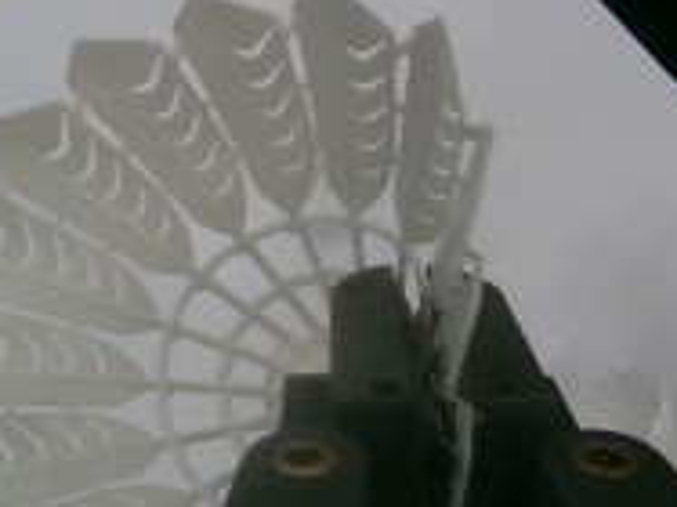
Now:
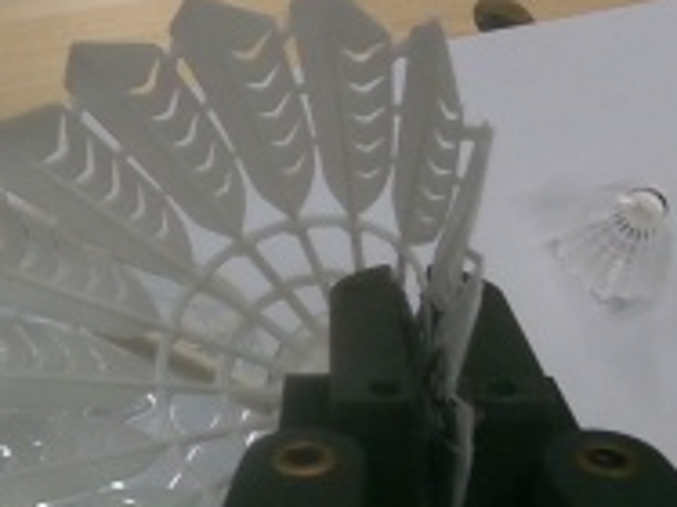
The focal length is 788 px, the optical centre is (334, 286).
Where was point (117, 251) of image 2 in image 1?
moved
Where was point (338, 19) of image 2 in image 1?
moved
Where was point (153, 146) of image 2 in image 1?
moved
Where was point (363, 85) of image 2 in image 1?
moved
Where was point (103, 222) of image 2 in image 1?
moved
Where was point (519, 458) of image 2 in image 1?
on the gripper
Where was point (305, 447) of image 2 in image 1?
on the gripper
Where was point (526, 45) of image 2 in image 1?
out of view
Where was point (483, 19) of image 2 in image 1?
out of view
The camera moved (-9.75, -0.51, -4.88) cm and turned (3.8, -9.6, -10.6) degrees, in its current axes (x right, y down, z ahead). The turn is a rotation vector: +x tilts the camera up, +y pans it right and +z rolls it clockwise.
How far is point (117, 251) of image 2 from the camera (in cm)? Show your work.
In image 1: it moved, so can't triangulate
Estimated depth ≈ 15.7 cm
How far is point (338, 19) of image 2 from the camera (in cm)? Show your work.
In image 1: it moved, so can't triangulate
Estimated depth ≈ 13.7 cm
